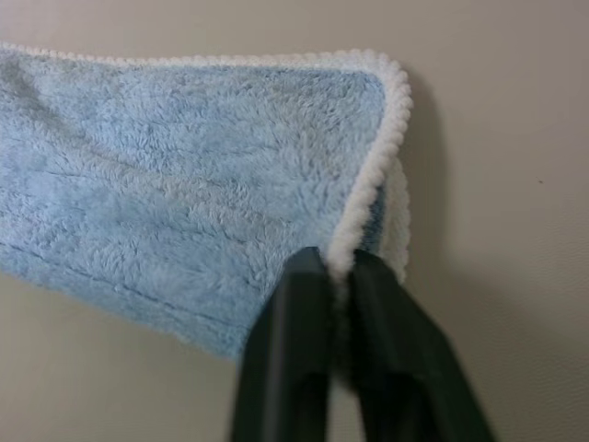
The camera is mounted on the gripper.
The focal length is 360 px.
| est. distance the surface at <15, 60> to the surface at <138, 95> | 3.8in |
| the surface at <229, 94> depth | 4.9in |
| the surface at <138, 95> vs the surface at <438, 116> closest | The surface at <438, 116> |
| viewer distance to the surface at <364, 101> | 4.2in |
